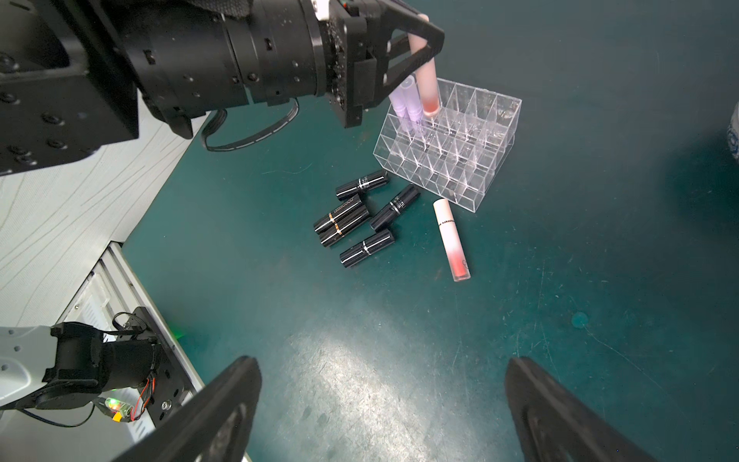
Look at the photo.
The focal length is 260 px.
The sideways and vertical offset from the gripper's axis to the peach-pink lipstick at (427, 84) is 0.05 meters to the right and 0.09 meters up.
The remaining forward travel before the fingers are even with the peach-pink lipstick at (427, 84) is 0.22 meters.
